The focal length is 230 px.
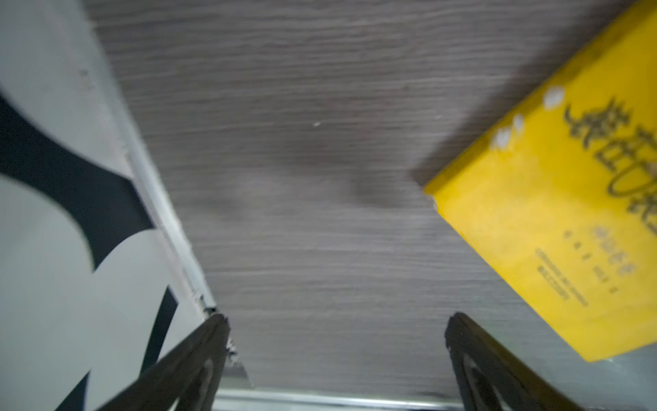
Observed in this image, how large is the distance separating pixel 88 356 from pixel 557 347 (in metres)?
0.307

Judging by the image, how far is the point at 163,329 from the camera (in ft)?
0.663

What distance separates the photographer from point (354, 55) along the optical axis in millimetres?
86

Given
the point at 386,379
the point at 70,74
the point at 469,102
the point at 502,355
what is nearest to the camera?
the point at 502,355

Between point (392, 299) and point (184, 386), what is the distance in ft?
0.360

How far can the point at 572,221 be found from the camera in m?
0.093

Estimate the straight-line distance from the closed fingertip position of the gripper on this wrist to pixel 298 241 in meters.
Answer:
0.049

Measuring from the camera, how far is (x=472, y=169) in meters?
0.092

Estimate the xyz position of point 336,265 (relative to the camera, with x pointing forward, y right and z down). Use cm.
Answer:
(13.4, 0.0, 3.8)

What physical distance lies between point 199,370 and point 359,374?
148mm

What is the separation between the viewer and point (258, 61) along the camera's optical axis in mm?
89

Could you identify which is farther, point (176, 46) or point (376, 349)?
point (376, 349)

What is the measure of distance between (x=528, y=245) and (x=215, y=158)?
5.79 inches

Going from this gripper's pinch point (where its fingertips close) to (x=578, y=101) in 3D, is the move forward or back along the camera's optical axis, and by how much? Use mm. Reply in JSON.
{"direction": "back", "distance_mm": 18}

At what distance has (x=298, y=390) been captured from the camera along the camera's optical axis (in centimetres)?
20.7

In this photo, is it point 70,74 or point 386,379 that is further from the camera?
point 386,379

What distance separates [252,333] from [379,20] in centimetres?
19.4

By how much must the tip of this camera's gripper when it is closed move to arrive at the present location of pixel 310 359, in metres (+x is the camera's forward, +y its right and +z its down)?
(0.088, -0.021, 0.069)

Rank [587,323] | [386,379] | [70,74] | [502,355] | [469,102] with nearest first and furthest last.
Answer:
1. [502,355]
2. [469,102]
3. [587,323]
4. [70,74]
5. [386,379]

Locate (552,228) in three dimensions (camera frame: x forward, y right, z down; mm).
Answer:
(96, 90, 13)

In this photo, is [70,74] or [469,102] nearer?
[469,102]

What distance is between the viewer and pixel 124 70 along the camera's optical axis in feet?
0.308

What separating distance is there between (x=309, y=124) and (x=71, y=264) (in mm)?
172

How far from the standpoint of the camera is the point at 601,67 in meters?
0.071

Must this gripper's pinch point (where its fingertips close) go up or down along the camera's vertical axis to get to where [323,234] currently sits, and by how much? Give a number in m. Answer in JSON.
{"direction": "up", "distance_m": 0.032}

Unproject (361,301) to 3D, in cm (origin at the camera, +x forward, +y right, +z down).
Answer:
(14.7, 1.6, 6.3)

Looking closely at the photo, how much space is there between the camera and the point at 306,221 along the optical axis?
0.122 m
